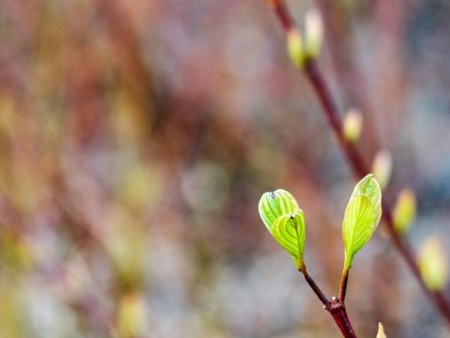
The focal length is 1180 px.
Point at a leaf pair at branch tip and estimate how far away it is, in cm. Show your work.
Location: (360, 216)
Endpoints: (345, 270), (372, 174)
Apparent size = √((372 - 345)² + (270 - 174)²) = 100 px
Physical size ≈ 2.1 cm
Depth = focal length · physical size / apparent size = 1180 · 2.1 / 100 = 24.8 cm
